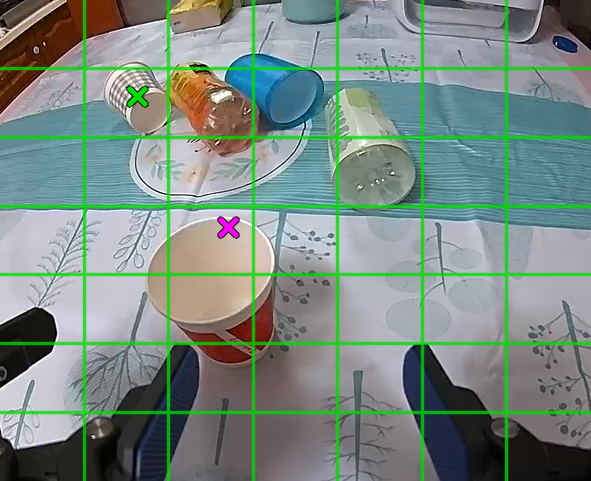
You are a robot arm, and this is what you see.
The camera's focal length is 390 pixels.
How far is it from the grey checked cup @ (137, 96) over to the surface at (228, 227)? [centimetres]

26 cm

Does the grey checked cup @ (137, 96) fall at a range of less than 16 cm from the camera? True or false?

false

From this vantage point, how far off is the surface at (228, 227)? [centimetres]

22 cm

